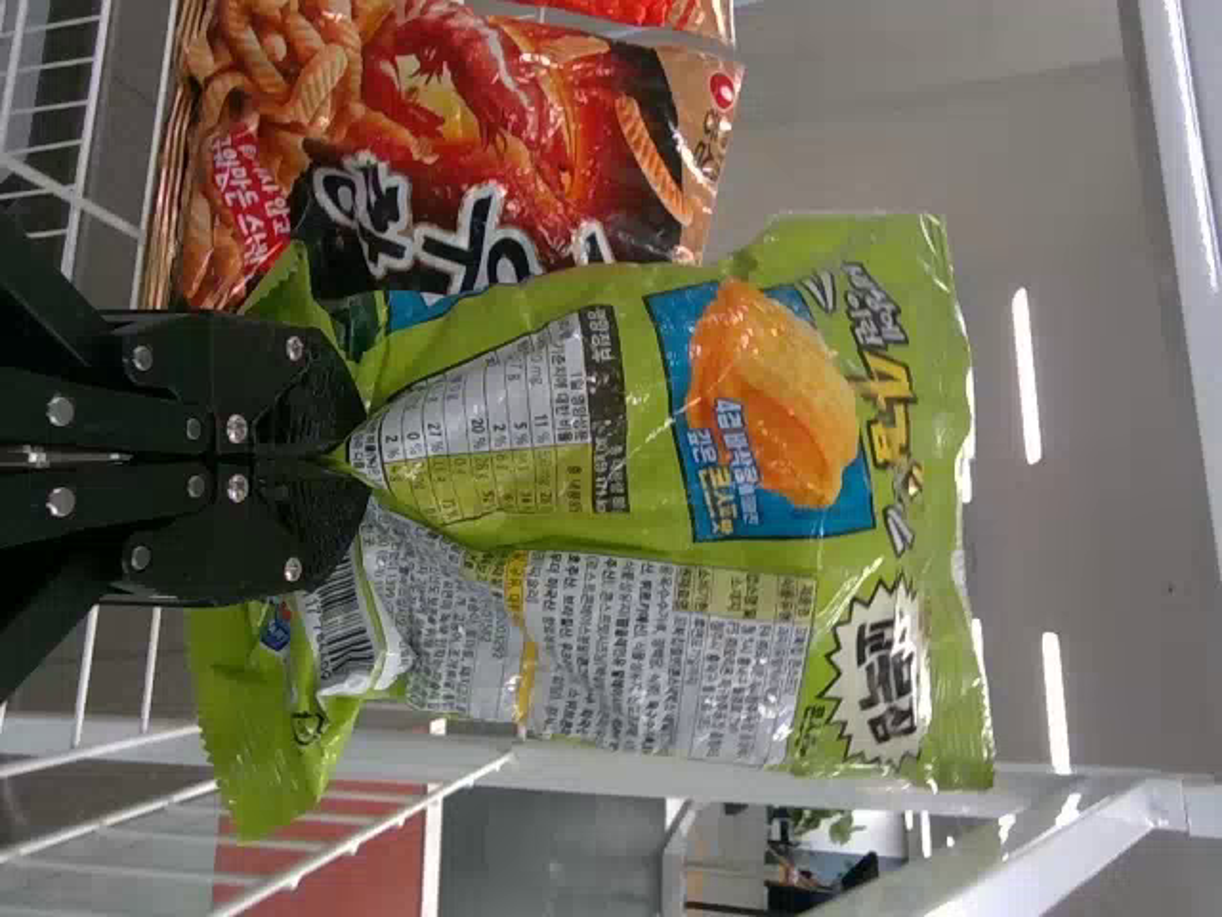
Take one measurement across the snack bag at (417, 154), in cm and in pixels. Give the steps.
Physical span ≈ 19.2 cm
Opposite edges: (189, 154), (724, 154)
Apparent span = 724 - 189 = 535 px
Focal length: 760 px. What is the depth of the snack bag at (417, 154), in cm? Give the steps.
Depth = focal length × physical span / apparent span = 760 × 19.2 / 535 = 27.3 cm
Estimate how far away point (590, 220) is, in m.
0.271
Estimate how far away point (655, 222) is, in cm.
28.1
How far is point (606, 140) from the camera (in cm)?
27.2
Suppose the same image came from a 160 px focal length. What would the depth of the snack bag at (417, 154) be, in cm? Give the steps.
Depth = focal length × physical span / apparent span = 160 × 19.2 / 535 = 5.7 cm
